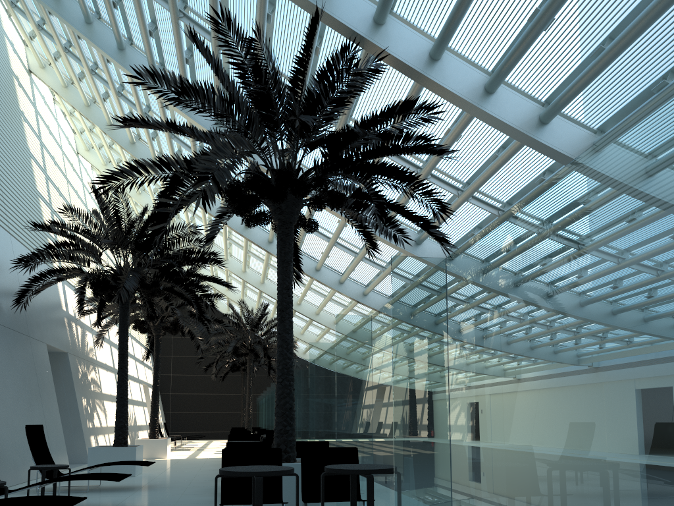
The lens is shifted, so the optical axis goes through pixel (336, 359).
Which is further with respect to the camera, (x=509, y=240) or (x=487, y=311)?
(x=487, y=311)

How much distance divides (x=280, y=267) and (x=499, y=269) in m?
4.75

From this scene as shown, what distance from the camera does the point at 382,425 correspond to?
287 inches

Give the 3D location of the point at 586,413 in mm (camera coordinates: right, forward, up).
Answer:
(1329, 3062, -285)

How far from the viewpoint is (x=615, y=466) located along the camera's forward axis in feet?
9.24

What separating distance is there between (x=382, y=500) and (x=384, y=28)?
672 cm

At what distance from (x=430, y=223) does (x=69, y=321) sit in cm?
1317

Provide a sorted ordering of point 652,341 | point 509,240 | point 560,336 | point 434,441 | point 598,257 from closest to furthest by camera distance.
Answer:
point 652,341, point 598,257, point 560,336, point 509,240, point 434,441

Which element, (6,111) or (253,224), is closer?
(253,224)

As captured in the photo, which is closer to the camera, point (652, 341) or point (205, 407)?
point (652, 341)

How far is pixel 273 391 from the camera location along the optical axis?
21.7 metres

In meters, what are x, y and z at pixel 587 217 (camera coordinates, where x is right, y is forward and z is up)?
(1.34, 3.08, 0.76)

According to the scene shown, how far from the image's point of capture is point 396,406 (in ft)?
16.2

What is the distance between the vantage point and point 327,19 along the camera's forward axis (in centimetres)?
840

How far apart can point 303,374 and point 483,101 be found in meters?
7.06

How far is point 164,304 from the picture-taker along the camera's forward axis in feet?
51.5

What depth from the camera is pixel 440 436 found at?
16.3 ft

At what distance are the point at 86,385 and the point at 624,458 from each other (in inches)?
707

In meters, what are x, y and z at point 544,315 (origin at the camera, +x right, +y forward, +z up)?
(1.26, 3.49, 0.27)

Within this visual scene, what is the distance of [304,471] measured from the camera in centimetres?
685

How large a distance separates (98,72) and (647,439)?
19.2 m

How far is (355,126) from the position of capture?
8206mm

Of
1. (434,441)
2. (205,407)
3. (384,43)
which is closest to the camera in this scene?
(434,441)
